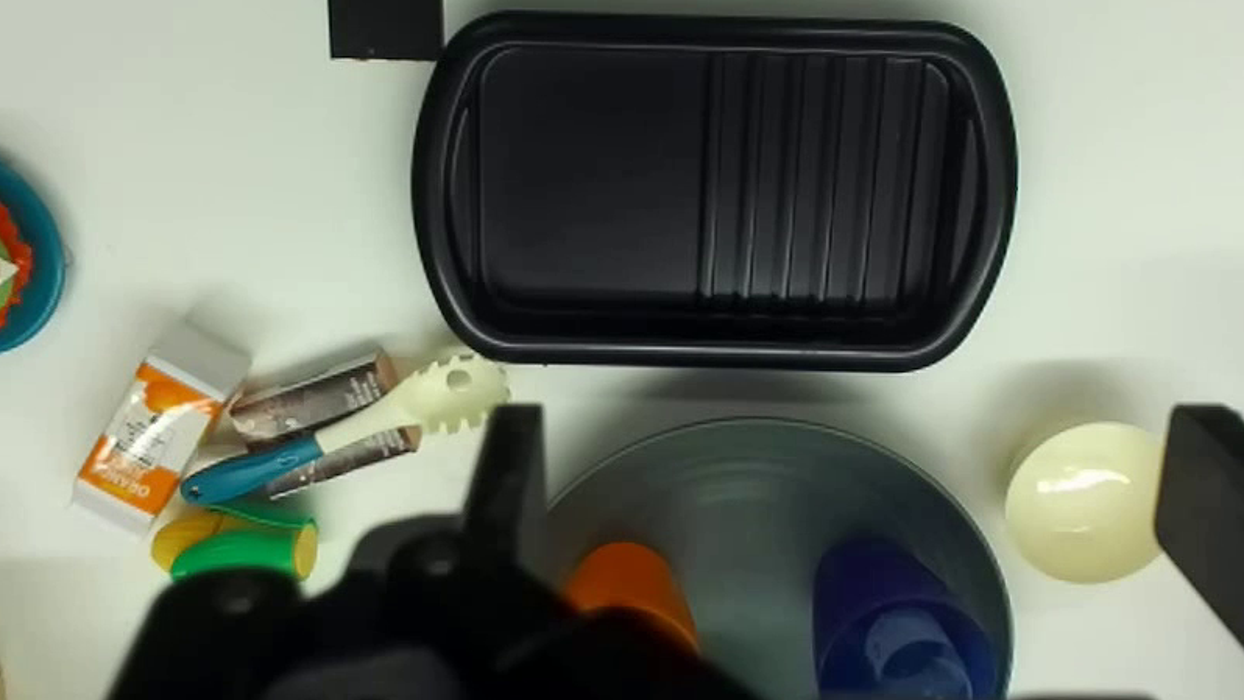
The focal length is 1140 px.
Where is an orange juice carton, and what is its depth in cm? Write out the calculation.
Pixel: (189, 374)
Endpoints: (106, 519), (211, 336)
Apparent size = sqrt((211 - 106)**2 + (519 - 336)**2) = 211 px
Real size ~ 9.3 cm
Depth = focal length * real size / apparent size = 1140 * 9.3 / 211 = 50.2 cm
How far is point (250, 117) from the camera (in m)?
0.508
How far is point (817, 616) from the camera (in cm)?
54.3
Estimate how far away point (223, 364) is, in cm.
52.2
